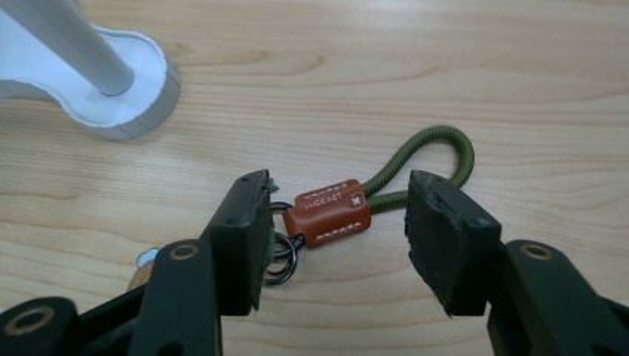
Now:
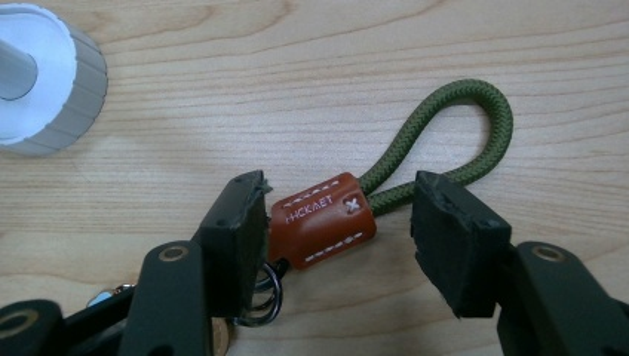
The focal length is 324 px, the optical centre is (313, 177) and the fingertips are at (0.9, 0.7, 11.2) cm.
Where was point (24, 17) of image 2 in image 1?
[132, 40]
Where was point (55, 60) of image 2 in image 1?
[149, 72]
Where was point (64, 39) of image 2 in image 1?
[158, 59]
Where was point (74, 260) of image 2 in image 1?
[132, 223]
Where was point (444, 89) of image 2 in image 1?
[427, 130]
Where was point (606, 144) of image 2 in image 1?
[539, 183]
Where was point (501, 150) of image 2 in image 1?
[465, 176]
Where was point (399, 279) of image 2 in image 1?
[384, 264]
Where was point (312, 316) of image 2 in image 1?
[315, 285]
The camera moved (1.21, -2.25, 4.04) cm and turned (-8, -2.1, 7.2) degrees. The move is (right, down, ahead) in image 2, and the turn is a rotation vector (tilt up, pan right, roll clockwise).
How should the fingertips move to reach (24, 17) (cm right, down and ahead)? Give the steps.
Match in image 1: (132, 40)
Lens distortion: small
Corrected for the turn = (132, 40) rotated by (8, 2.1, -7.2) degrees = (117, 12)
Disparity in x = 117 - 24 = 93 px
Pixels from centre = 117 - 313 = -196 px
Depth = (focal length × move right - pixels from centre × move ahead) / disparity = (324 × 1.21 - (-196) × 4.04) / 93 = (392.04 - (-791.84)) / 93 = 1183.88 / 93 = 12.7 cm
Right of the camera = (x - centre x) × depth / focal length = (24 - 313) × 12.7 / 324 = -11.3 cm
Down from the camera = (y - centre y) × depth / focal length = (17 - 177) × 12.7 / 324 = -6.3 cm
From the fingertips = (right, down, depth) - fingertips = (-11.3, -6.3, 12.7) - (0.9, 0.7, 11.2) = (-12.2, -7.0, 1.5) cm
Would the fingertips close on that exact spot? no
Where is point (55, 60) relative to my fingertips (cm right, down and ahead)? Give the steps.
Match in image 1: (149, 72)
Lens distortion: small
Corrected for the turn = (149, 72) rotated by (8, 2.1, -7.2) degrees = (141, 44)
Disparity in x = 141 - 55 = 86 px
Pixels from centre = 141 - 313 = -172 px
Depth = (focal length × move right - pixels from centre × move ahead) / disparity = (324 × 1.21 - (-172) × 4.04) / 86 = (392.04 - (-694.88)) / 86 = 1086.92 / 86 = 12.6 cm
Right of the camera = (x - centre x) × depth / focal length = (55 - 313) × 12.6 / 324 = -10.0 cm
Down from the camera = (y - centre y) × depth / focal length = (60 - 177) × 12.6 / 324 = -4.5 cm
From the fingertips = (right, down, depth) - fingertips = (-10.0, -4.5, 12.6) - (0.9, 0.7, 11.2) = (-10.9, -5.2, 1.4) cm
Would the fingertips close on that exact spot? no
